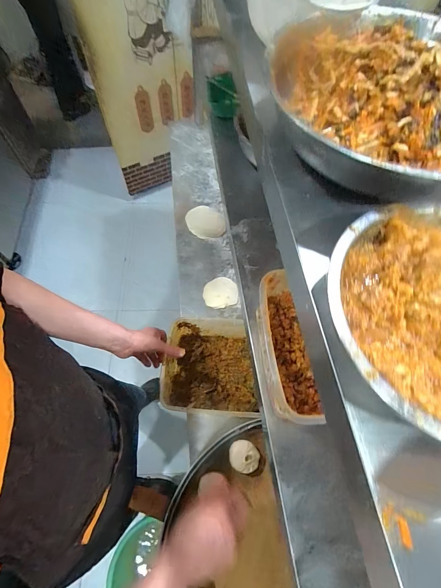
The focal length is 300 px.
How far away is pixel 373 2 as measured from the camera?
0.296 m

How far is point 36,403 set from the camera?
1.077 feet

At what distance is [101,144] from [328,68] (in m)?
1.593

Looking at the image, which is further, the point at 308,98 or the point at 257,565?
the point at 257,565

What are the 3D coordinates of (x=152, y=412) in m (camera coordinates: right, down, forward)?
(-0.300, 0.524, 1.342)

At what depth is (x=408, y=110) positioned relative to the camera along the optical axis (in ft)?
0.854

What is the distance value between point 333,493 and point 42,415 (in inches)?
14.75

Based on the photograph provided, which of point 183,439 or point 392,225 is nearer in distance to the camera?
point 392,225

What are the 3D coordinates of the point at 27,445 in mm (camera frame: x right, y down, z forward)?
(-192, 151, 302)

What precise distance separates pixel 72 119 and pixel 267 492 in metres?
1.770

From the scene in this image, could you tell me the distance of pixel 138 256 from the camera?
162.1 cm

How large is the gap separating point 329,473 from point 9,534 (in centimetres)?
36.5

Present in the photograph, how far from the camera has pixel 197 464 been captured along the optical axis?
1.965 feet

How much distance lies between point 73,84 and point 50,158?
1.140 ft

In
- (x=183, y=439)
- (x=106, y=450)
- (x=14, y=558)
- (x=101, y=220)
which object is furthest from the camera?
(x=101, y=220)

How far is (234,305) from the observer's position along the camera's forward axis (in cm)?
82.0

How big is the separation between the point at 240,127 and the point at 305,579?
0.699 m

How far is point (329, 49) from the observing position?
0.294 meters

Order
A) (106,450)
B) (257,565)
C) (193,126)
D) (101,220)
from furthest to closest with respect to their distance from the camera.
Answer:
(101,220), (193,126), (257,565), (106,450)

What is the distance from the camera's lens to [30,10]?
42.47 inches

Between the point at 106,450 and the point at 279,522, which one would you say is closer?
the point at 106,450

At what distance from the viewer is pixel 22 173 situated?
52.21 inches

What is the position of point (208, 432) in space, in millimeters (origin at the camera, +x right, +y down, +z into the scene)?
(-28, 312, 684)
